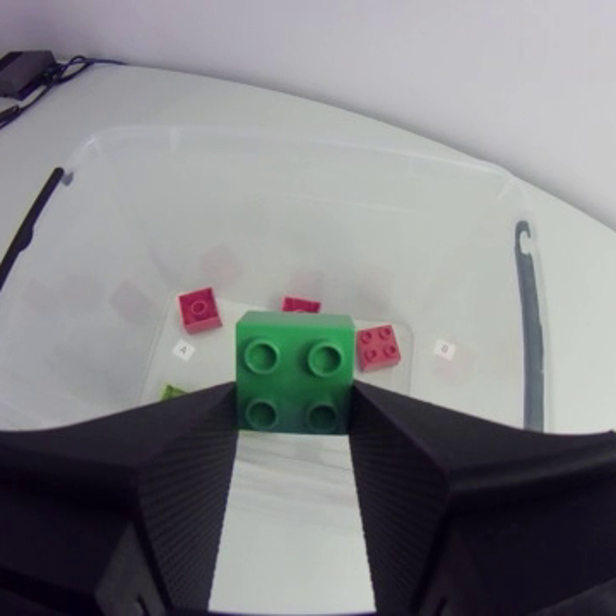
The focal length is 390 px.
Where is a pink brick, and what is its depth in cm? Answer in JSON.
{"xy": [375, 341], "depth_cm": 31.1}
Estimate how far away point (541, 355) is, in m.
0.157
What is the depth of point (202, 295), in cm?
34.0
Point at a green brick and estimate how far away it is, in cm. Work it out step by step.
Pixel: (296, 344)
Opposite edges: (236, 370), (351, 375)
Apparent size = sqrt((351 - 236)**2 + (375 - 370)**2) = 115 px
True size ~ 2.9 cm
Distance = focal length * true size / apparent size = 390 * 2.9 / 115 = 9.8 cm
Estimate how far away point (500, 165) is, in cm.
44.7
